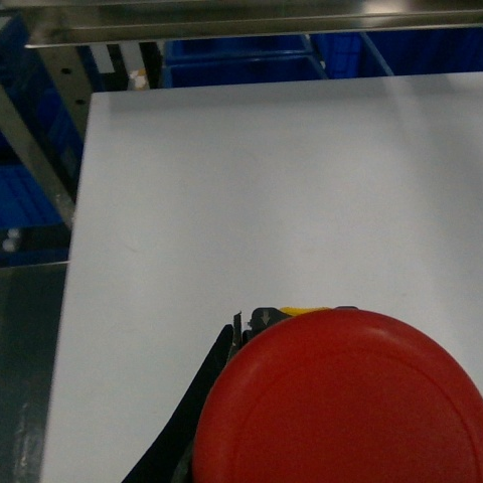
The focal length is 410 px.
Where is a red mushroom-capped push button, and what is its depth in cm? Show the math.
Pixel: (349, 397)
Opposite edges: (208, 395), (481, 395)
Apparent span = 481 − 208 = 273 px
Physical span ≈ 4.2 cm
Depth = focal length × physical span ÷ apparent span = 410 × 4.2 ÷ 273 = 6.3 cm
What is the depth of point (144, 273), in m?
0.325
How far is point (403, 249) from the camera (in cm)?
34.5
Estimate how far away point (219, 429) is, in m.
0.059
